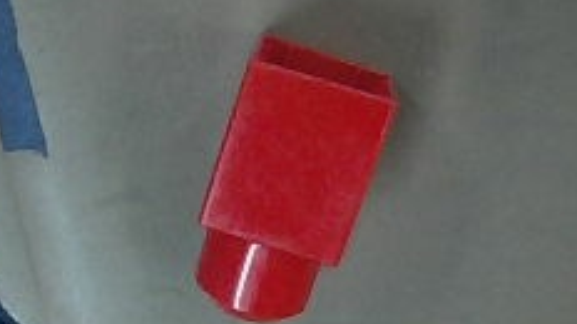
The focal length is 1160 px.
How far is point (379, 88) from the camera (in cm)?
23.7
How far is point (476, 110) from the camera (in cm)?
25.9
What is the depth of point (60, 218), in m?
0.27
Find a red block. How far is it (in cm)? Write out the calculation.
Pixel: (309, 118)
Endpoints: (217, 162), (357, 211)
Size in pixels = √((357 - 217)² + (211 - 162)²) = 148 px
Actual size ≈ 3.0 cm
Depth = focal length × actual size / size in pixels = 1160 × 3.0 / 148 = 23.5 cm
